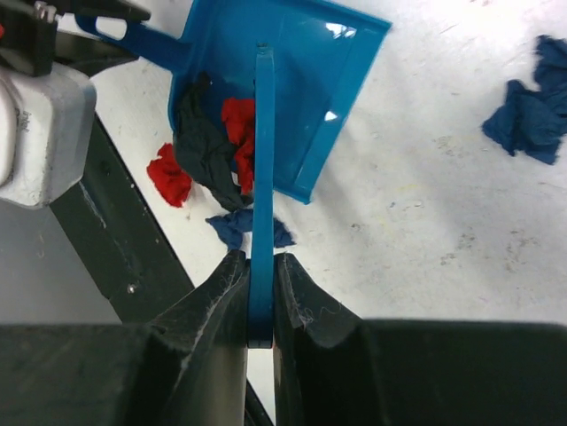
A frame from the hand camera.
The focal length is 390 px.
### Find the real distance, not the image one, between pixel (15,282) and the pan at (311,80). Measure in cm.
50.2 cm.

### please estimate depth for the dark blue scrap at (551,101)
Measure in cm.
20.7 cm.

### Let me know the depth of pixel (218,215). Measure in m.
0.329 m.

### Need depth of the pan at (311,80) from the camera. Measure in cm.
25.3 cm.

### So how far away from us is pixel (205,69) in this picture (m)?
0.257 m.

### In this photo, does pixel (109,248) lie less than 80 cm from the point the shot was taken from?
Yes.

